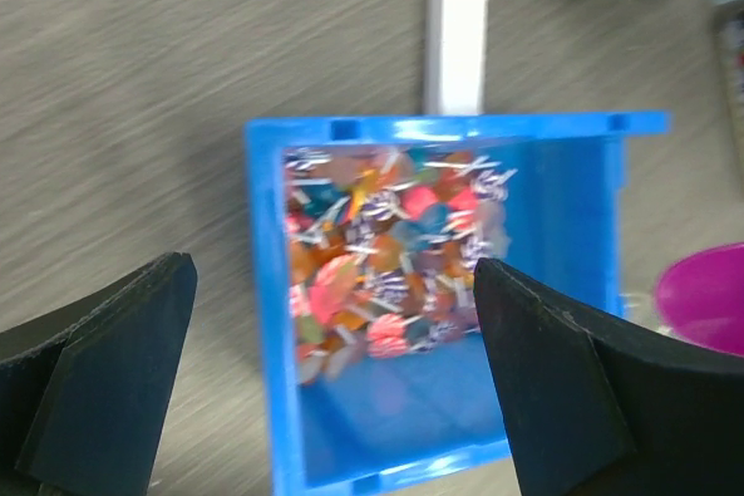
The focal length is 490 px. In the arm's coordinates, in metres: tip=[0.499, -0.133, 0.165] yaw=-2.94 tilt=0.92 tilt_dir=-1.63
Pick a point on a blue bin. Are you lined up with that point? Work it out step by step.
Blue bin: pixel (399, 422)
Where the gripper would land if it went straight down: (254, 236)
Offset right in the image ≈ 0.057 m
Offset up in the image ≈ -0.085 m
Image right, in the arm's axes = (cos(yaw), sin(yaw)) = (cos(-2.94), sin(-2.94)) = (-0.980, -0.200)
Image up, in the arm's axes = (-sin(yaw), cos(yaw)) = (0.200, -0.980)
Move = offset right × image right + offset up × image up = 0.057 × (-0.980, -0.200) + (-0.085) × (0.200, -0.980) = (-0.073, 0.072) m
Target = tip + move = (0.499, -0.133) + (-0.073, 0.072) = (0.426, -0.061) m
Length of the move = √((-0.073)² + 0.072²) = 0.103 m
Lined up (within 0.02 m)? 0.103 ≥ 0.02, so no
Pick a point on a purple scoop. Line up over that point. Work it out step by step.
Purple scoop: pixel (700, 290)
Where the gripper would land if it went straight down: (254, 236)
Offset right in the image ≈ 0.163 m
Offset up in the image ≈ -0.017 m
Image right, in the arm's axes = (cos(yaw), sin(yaw)) = (cos(-2.94), sin(-2.94)) = (-0.980, -0.200)
Image up, in the arm's axes = (-sin(yaw), cos(yaw)) = (0.200, -0.980)
Move = offset right × image right + offset up × image up = 0.163 × (-0.980, -0.200) + (-0.017) × (0.200, -0.980) = (-0.163, -0.016) m
Target = tip + move = (0.499, -0.133) + (-0.163, -0.016) = (0.336, -0.149) m
Length of the move = √((-0.163)² + (-0.016)²) = 0.164 m
Already lined up (within 0.02 m)? 0.164 ≥ 0.02, so no
